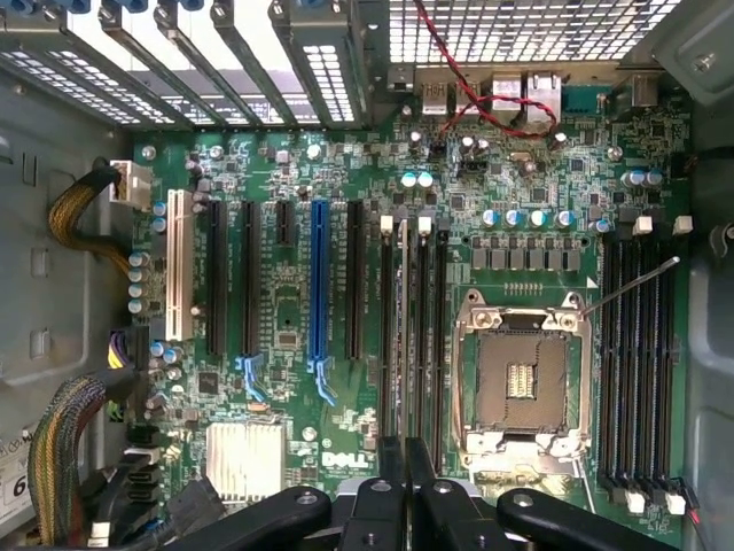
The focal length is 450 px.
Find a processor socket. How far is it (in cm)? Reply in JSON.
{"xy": [522, 380], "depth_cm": 25.7}
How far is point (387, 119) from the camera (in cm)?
26.1
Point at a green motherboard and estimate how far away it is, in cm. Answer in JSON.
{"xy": [276, 333], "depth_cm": 26.7}
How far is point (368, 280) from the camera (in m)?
0.263
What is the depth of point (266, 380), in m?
0.268
